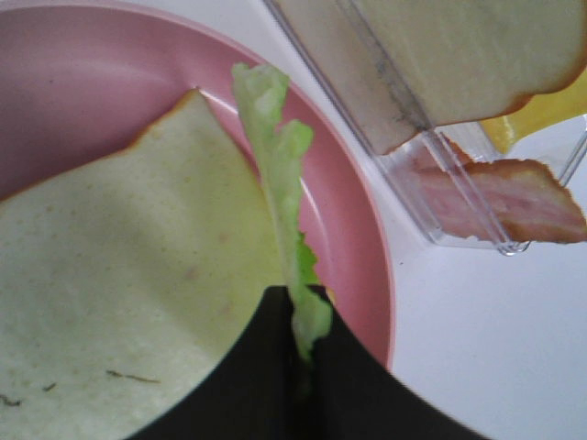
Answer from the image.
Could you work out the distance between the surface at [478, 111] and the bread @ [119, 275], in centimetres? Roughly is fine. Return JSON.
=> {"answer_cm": 15}
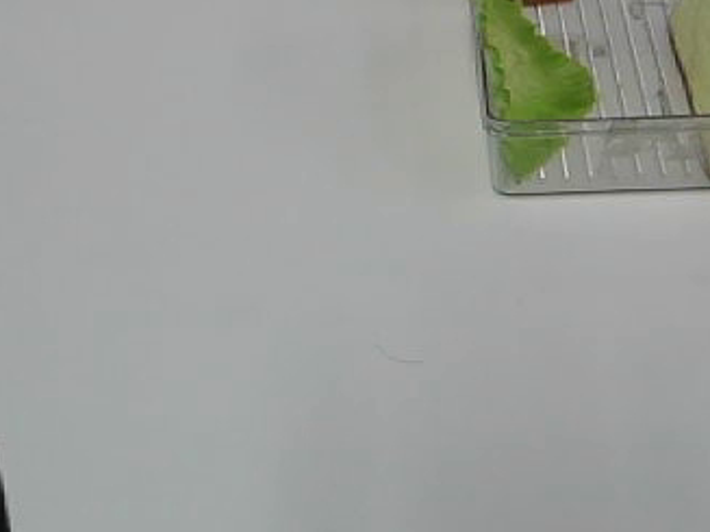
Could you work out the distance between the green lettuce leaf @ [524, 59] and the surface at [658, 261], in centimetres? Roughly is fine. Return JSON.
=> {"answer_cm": 12}
